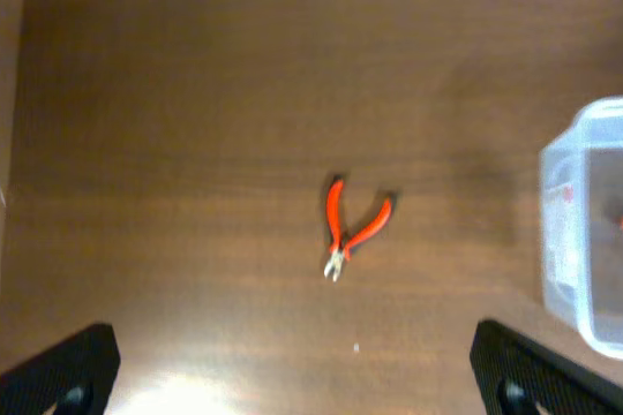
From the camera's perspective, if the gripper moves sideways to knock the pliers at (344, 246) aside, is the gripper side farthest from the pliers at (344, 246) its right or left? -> left
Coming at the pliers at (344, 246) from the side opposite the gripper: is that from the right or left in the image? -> right
